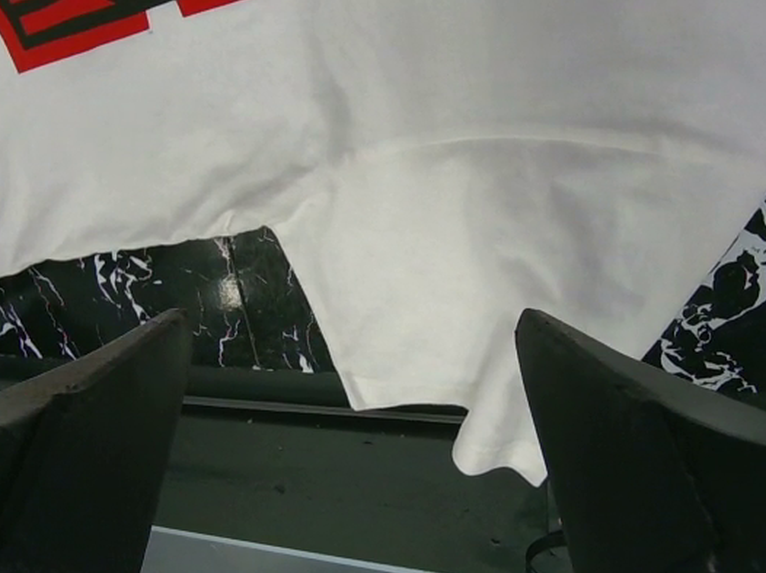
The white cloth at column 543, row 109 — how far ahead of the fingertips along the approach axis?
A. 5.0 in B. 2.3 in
A.
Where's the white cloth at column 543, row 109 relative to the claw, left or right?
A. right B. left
A.
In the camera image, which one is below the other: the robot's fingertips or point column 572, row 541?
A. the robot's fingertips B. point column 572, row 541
B.
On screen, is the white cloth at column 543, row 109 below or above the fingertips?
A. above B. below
A.
